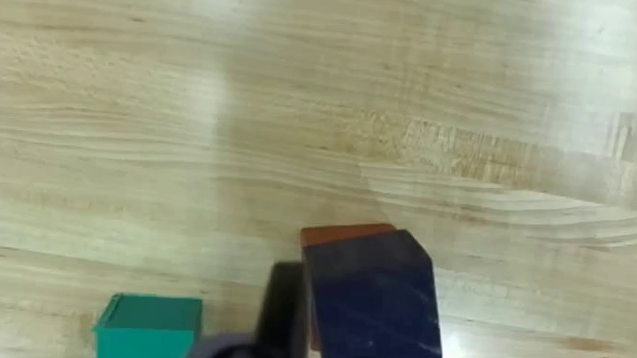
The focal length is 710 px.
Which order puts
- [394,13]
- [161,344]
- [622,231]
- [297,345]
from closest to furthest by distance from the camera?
[297,345] → [161,344] → [394,13] → [622,231]

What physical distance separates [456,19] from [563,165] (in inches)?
3.91

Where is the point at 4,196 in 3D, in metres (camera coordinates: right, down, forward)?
(-0.155, 0.009, 0.364)

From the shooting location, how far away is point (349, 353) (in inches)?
11.17

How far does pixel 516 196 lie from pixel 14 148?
0.259m

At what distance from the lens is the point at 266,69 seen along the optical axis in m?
0.363

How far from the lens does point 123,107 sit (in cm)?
36.1

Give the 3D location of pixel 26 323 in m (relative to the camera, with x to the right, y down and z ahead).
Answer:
(-0.150, 0.075, 0.375)

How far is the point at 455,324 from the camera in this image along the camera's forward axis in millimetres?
394

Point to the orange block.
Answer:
(344, 232)

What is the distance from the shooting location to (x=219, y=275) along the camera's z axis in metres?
0.378

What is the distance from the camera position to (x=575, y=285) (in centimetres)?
39.5

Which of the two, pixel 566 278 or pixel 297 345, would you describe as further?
pixel 566 278

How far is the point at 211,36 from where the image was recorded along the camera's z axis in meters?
0.359

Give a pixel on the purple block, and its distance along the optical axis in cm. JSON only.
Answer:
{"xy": [380, 313], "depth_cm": 28.4}

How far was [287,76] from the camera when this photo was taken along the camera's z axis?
364mm

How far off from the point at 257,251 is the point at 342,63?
0.355 ft

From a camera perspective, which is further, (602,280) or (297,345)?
(602,280)

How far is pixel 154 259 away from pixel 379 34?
0.539ft
